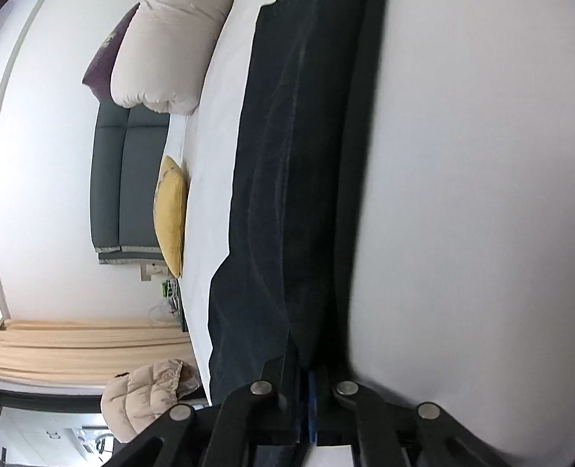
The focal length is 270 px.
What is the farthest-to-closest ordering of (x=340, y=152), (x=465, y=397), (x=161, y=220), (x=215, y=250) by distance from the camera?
(x=161, y=220), (x=215, y=250), (x=340, y=152), (x=465, y=397)

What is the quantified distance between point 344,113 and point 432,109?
0.042 meters

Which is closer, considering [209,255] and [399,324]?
[399,324]

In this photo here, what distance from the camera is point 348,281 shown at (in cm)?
11.3

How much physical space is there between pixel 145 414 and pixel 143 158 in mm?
1625

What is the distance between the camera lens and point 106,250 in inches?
68.06

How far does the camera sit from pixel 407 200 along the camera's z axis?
8.6cm

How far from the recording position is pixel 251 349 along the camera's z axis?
20.2 centimetres

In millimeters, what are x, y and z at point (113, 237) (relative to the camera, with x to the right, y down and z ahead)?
(-1325, -5, 1724)

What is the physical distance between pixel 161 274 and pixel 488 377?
2323 mm

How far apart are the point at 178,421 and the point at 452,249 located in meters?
0.096

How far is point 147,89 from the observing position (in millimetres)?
689

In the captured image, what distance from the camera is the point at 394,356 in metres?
0.085

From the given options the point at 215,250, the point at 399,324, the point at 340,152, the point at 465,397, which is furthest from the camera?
the point at 215,250

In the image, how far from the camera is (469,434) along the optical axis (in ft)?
0.145

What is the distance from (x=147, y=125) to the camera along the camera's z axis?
1.612m

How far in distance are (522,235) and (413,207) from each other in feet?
0.133

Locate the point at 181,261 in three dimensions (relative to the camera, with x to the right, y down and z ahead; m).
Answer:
(-0.435, 0.106, 1.030)

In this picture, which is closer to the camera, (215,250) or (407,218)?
(407,218)

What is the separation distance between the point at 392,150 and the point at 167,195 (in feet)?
3.227

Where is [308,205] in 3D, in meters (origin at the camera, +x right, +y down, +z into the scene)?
(0.009, -0.012, 0.113)

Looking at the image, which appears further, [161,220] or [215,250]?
[161,220]

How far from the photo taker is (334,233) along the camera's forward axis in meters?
0.115
